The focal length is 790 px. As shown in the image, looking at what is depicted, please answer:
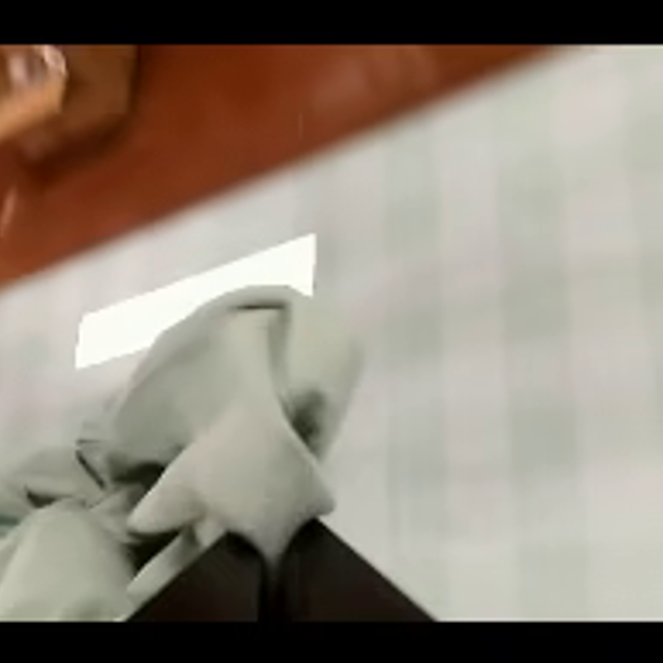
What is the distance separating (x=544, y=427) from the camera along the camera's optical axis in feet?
1.46

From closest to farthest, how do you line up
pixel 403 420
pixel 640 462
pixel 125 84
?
1. pixel 640 462
2. pixel 403 420
3. pixel 125 84

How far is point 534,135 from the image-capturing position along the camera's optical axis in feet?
1.67

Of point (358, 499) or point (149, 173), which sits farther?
point (149, 173)

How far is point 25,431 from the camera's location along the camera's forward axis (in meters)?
0.68

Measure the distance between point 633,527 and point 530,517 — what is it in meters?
0.05

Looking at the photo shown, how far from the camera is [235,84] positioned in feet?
2.32

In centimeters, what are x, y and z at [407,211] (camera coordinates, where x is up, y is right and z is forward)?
(8.1, 5.0, 54.4)

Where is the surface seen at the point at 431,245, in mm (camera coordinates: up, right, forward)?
(56, 64, 524)

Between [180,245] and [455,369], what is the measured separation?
0.915 ft

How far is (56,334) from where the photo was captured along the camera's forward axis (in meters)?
0.71

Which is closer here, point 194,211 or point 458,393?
point 458,393

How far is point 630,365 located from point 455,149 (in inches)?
7.48

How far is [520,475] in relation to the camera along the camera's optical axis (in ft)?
1.45

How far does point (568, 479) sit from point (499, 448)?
0.137ft

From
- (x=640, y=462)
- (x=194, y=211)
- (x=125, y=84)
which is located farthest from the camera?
(x=125, y=84)

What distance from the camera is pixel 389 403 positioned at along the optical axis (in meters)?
0.50

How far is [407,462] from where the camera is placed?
0.48 meters

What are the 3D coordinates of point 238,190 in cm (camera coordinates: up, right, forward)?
(11.5, -7.6, 64.8)

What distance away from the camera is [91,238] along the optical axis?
28.96 inches

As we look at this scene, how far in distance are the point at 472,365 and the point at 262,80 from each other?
1.132ft

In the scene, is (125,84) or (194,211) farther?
(125,84)

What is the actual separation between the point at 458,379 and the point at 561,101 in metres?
0.18
